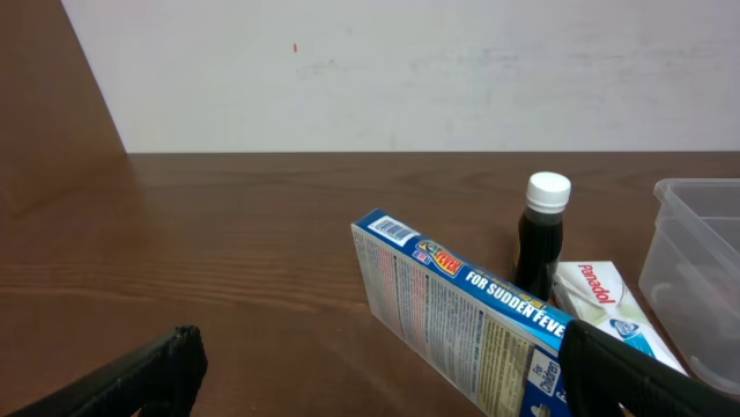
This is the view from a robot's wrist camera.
**Question:** In the direction the gripper is pointing, how far off is the dark bottle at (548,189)?
[a] 13 cm [b] 6 cm [c] 9 cm [d] 18 cm
**Answer:** d

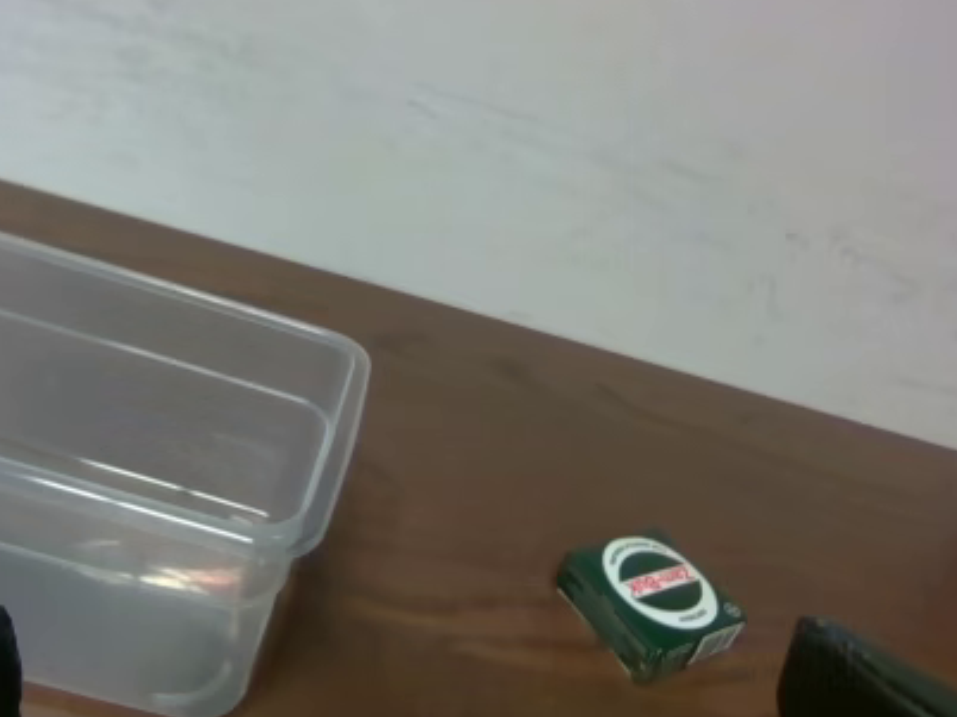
**Question:** In the direction the gripper is pointing, how far off is the small green box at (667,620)?
[a] 19 cm [b] 34 cm
**Answer:** a

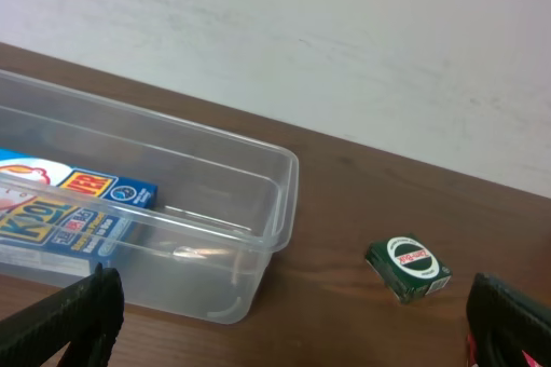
**Question:** In the direction the gripper is pointing, how far off is the small green box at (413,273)?
[a] 20 cm [b] 28 cm [c] 10 cm [d] 14 cm
**Answer:** a

